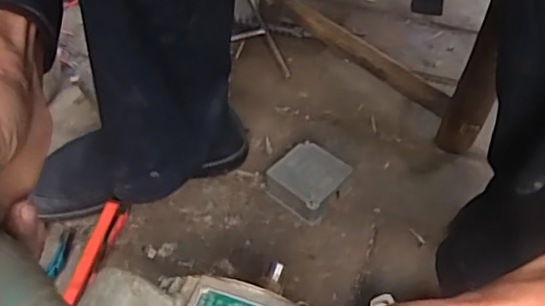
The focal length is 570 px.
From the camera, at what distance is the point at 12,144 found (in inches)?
11.57

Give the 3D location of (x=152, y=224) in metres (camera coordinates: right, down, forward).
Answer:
(-0.132, 0.079, 0.628)

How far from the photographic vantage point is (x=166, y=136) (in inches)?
19.49

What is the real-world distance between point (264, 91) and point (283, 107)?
0.044 m

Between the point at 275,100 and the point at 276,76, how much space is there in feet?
0.159

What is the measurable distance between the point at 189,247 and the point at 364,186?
0.214 meters

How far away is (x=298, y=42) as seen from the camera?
0.835 metres

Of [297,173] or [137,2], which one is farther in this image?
[297,173]

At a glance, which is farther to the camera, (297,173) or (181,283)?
(297,173)

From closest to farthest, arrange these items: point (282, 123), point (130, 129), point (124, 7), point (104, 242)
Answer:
point (124, 7) < point (130, 129) < point (104, 242) < point (282, 123)

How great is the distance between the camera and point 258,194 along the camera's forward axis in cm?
65.6

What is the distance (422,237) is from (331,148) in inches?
6.16

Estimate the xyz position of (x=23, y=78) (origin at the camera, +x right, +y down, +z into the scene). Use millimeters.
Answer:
(-145, -43, 331)

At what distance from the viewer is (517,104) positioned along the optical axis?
34.7cm

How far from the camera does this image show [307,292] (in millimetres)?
575

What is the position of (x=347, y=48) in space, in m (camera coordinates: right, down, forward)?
(0.101, -0.142, 0.771)

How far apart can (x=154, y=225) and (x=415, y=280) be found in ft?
0.934

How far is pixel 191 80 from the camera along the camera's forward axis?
1.691ft

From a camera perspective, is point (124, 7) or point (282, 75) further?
point (282, 75)

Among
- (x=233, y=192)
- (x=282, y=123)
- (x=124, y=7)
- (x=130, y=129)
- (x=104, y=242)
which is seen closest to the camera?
(x=124, y=7)

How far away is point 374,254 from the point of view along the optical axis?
607 mm

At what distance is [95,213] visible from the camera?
0.629 m

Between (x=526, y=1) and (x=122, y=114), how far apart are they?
300 millimetres
